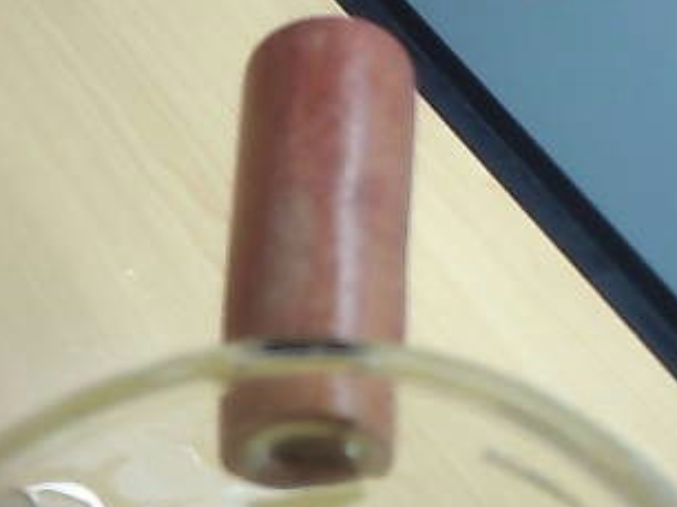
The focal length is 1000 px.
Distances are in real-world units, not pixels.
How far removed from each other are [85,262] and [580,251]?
4.934 ft

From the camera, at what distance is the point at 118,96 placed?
0.536 meters

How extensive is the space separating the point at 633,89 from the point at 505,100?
31.0cm

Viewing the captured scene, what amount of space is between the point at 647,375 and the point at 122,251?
283mm

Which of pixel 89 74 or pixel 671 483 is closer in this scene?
pixel 671 483

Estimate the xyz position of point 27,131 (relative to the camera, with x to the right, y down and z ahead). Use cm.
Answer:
(-14.5, -5.8, 49.5)

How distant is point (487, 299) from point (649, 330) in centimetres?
131.9

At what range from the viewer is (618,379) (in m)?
0.530

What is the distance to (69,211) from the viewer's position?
470mm

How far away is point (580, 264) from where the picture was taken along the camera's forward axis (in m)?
1.821

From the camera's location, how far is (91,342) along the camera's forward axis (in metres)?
0.428

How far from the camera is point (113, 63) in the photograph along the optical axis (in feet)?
1.812

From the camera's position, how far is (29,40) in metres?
0.539

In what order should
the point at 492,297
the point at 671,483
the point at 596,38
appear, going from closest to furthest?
the point at 671,483
the point at 492,297
the point at 596,38

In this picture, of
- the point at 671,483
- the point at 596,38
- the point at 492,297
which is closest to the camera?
the point at 671,483

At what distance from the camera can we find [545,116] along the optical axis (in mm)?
1899

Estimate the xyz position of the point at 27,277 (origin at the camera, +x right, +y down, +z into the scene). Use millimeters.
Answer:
(-127, 9, 438)

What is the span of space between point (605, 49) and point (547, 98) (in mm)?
173

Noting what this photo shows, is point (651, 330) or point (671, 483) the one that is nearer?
point (671, 483)

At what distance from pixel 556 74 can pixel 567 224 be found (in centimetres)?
28.9

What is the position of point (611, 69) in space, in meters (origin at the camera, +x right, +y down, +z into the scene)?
(0.488, -0.329, 1.747)

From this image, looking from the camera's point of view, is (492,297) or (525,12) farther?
(525,12)

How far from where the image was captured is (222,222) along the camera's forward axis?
1.646ft
